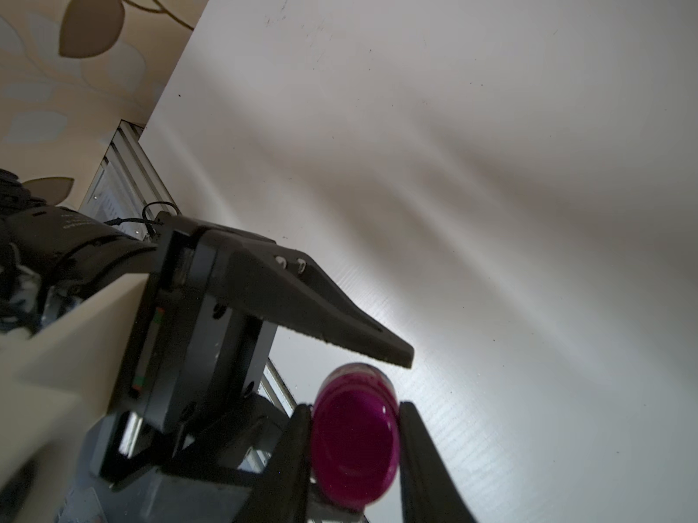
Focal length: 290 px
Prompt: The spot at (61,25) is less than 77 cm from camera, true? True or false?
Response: True.

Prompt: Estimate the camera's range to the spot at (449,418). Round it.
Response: 24 cm.

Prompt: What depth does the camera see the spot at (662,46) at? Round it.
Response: 19 cm.

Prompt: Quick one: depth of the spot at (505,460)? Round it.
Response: 22 cm.

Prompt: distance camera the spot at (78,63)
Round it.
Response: 43 cm.

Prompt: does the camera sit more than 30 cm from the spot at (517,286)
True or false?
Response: False.

